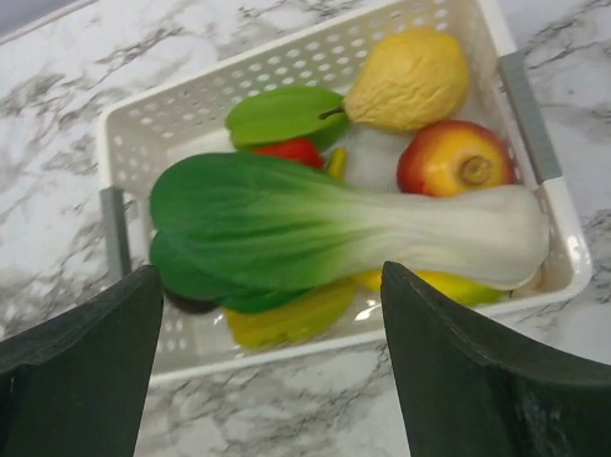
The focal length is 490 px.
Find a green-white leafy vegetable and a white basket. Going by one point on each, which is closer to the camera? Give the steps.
Green-white leafy vegetable: at (263, 222), depth ≈ 29.0 cm
White basket: at (169, 123), depth ≈ 40.6 cm
Compare the depths: 29.0 < 40.6
Closer: green-white leafy vegetable
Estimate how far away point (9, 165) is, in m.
0.512
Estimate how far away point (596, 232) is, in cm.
32.9
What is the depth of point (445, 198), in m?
0.271
